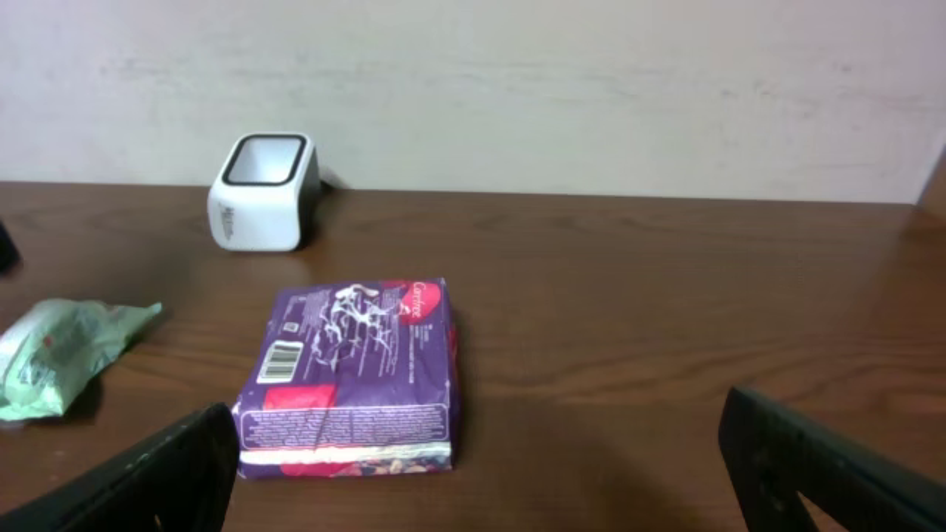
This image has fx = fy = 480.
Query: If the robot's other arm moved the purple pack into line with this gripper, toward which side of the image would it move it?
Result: right
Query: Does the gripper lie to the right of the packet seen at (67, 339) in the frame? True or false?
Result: true
